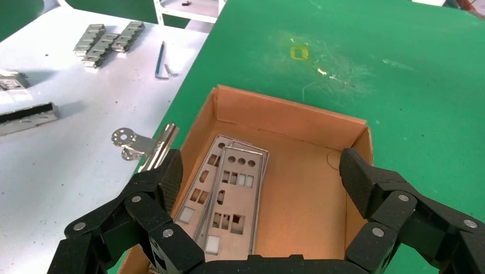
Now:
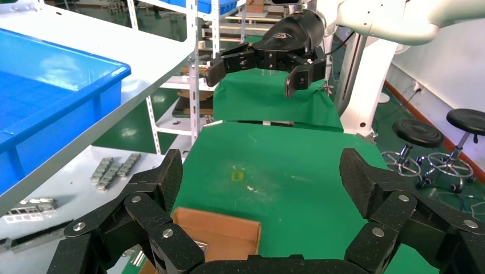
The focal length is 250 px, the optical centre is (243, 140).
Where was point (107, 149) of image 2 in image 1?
[94, 14]
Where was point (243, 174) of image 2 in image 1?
[309, 52]
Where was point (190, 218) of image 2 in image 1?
[238, 107]
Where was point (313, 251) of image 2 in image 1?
[439, 173]
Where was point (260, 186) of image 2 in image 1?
[338, 71]
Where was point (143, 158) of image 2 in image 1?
[147, 30]
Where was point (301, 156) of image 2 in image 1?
[393, 33]
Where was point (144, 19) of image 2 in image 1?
out of view
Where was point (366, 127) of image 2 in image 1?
hidden
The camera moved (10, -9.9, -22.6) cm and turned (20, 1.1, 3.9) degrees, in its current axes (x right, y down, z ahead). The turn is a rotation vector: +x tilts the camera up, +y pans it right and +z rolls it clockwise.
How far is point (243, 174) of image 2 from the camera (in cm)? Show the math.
Match in image 1: (309, 52)
Lens distortion: small
Without the rotation = (309, 52) rotated by (-20, -1.1, -3.9) degrees = (297, 139)
Shift in x = 297 - 243 = 54 px
Pixels from centre = 297 - 243 = 54 px
Depth = (focal length * move right - pixels from centre * move ahead) / shift = (250 * 10 - 54 * (-22.6)) / 54 = (2500 - (-1220.4)) / 54 = 3720.4 / 54 = 68.9 cm
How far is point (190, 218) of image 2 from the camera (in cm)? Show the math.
Match in image 1: (238, 107)
Lens distortion: small
Without the rotation = (238, 107) rotated by (-20, -1.1, -3.9) degrees = (234, 196)
Shift in x = 234 - 190 = 44 px
Pixels from centre = 234 - 243 = -9 px
Depth = (focal length * move right - pixels from centre * move ahead) / shift = (250 * 10 - (-9) * (-22.6)) / 44 = (2500 - 203.4) / 44 = 2296.6 / 44 = 52.2 cm
